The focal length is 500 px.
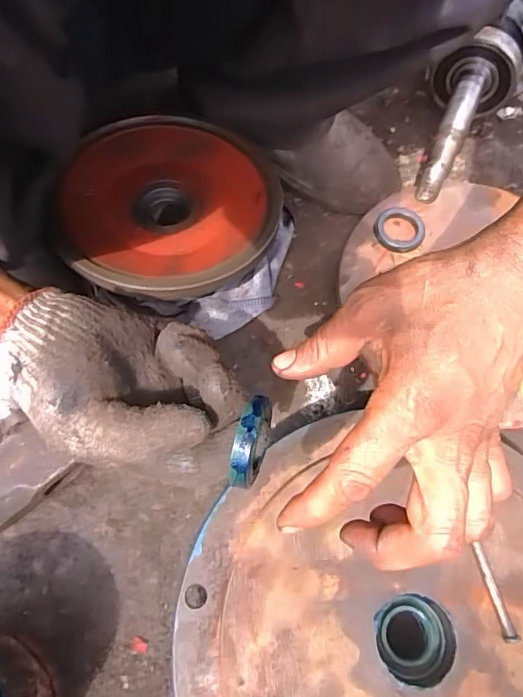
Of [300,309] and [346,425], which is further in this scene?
[300,309]

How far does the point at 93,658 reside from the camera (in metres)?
0.358

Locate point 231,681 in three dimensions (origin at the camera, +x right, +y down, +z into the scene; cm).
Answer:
(-1.8, 20.2, 30.3)

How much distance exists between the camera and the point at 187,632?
317 millimetres

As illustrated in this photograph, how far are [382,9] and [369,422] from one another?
0.781ft

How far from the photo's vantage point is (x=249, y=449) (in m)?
0.252

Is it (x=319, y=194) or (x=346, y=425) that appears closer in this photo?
(x=346, y=425)

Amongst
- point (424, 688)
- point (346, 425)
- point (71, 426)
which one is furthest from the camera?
point (346, 425)

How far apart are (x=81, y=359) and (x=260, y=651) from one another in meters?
0.211

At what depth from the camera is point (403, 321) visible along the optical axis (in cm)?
22.5

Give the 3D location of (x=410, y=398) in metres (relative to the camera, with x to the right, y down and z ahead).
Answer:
(0.063, 0.021, 0.210)

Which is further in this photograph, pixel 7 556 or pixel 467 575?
pixel 7 556

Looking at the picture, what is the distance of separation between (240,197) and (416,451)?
31.8cm

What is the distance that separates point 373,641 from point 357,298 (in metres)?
0.223

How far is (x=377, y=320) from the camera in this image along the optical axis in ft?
0.772

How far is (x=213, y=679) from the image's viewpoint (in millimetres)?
307

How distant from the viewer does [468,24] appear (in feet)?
0.963

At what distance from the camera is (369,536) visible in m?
0.237

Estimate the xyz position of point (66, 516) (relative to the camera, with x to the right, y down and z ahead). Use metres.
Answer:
(-0.154, 0.133, 0.395)

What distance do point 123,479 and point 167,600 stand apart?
9.9cm

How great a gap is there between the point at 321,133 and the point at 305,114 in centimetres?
8.9

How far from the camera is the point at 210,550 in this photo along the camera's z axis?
13.29 inches

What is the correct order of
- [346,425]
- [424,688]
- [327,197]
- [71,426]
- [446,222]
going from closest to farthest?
[71,426], [424,688], [346,425], [446,222], [327,197]
